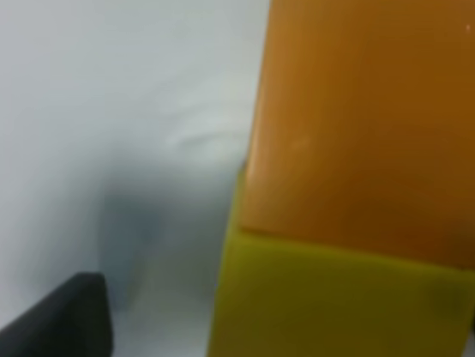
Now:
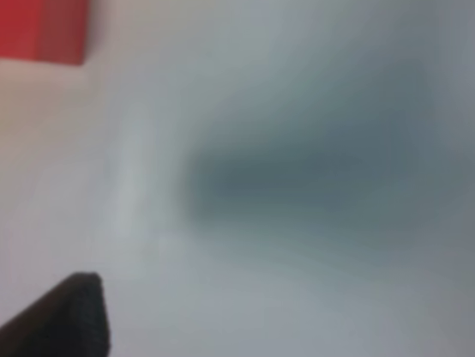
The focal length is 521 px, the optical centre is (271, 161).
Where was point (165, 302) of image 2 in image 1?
out of view
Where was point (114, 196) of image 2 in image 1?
out of view
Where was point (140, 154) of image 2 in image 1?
out of view
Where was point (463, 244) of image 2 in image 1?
out of view
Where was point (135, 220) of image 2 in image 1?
out of view
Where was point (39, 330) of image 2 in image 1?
on the gripper
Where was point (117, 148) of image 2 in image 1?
out of view
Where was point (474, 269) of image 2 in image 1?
out of view
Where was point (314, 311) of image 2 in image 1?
out of view
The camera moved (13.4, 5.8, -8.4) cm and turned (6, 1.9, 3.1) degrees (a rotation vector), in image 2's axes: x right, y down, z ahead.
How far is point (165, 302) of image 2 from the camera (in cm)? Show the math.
In image 1: out of view, so can't triangulate
Depth by eye ≈ 20.6 cm
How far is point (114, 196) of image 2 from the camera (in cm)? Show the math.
In image 1: out of view, so can't triangulate
Depth by eye ≈ 20.1 cm
